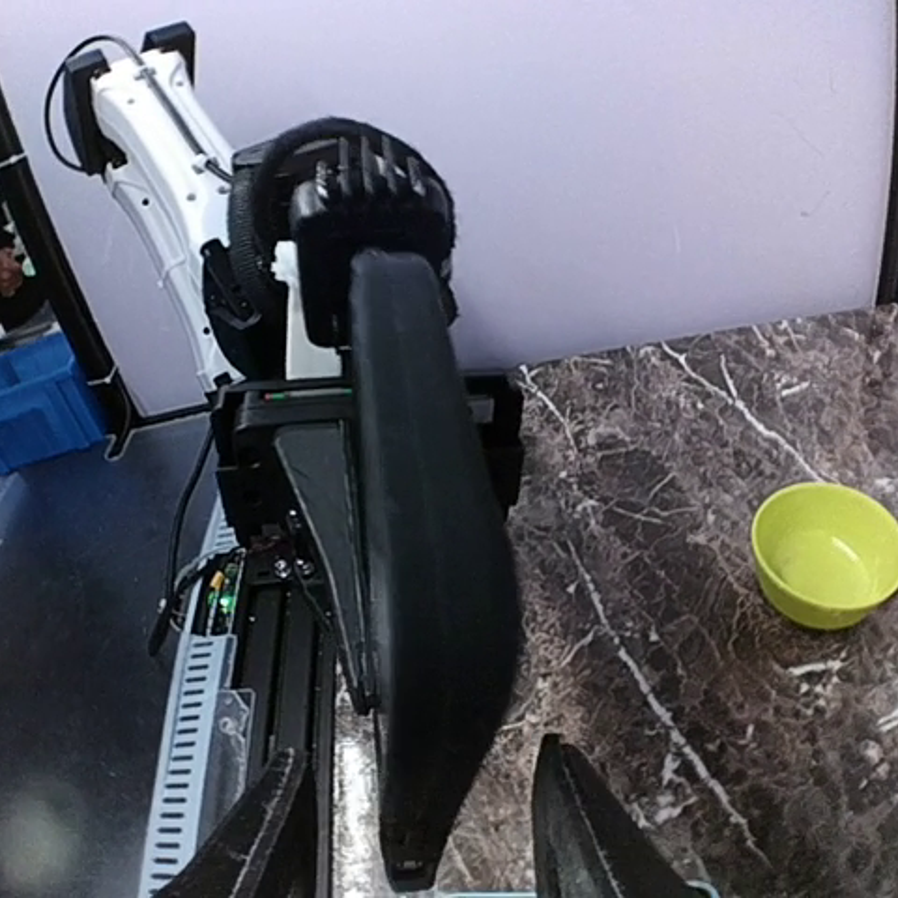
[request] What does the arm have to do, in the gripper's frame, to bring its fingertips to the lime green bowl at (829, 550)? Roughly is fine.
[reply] Right by 0.29 m; down by 0.15 m; forward by 0.27 m
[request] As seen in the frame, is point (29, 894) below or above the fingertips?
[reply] Below
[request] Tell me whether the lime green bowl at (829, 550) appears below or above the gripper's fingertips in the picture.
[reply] Above
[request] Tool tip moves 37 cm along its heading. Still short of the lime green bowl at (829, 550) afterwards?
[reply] No
